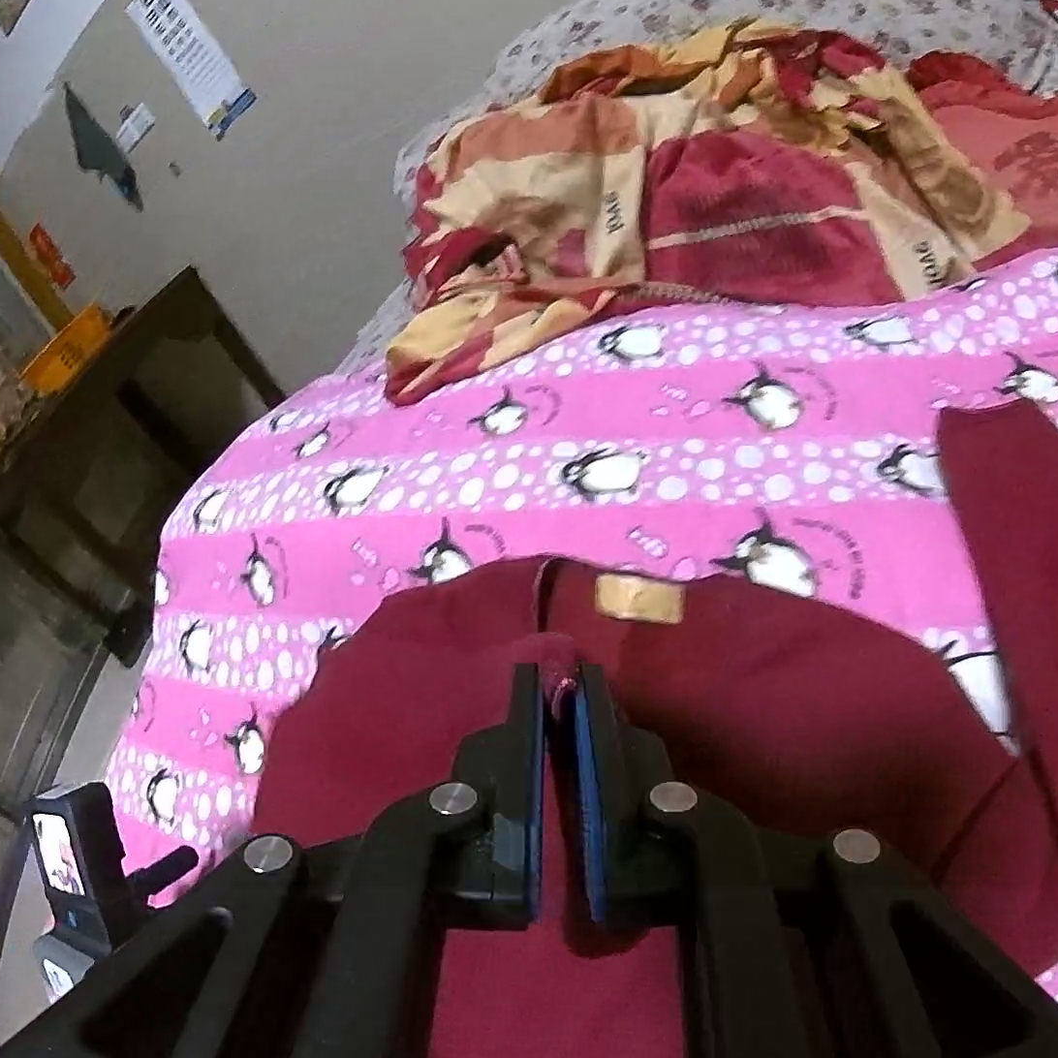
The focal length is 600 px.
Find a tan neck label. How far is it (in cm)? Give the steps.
Location: (642, 599)
Endpoints: (594, 593), (683, 605)
Size in pixels = √((683 − 594)² + (605 − 593)²) = 90 px
Physical size ≈ 4.4 cm
Depth = focal length × physical size ÷ size in pixels = 600 × 4.4 ÷ 90 = 29.3 cm
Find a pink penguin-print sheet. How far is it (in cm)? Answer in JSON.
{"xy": [655, 479], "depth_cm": 34.4}
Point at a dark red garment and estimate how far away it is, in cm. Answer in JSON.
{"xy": [750, 707], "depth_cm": 24.0}
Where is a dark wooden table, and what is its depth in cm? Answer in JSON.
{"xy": [114, 456], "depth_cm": 194.6}
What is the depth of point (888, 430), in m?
0.32
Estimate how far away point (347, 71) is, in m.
0.96
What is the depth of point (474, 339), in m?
0.52
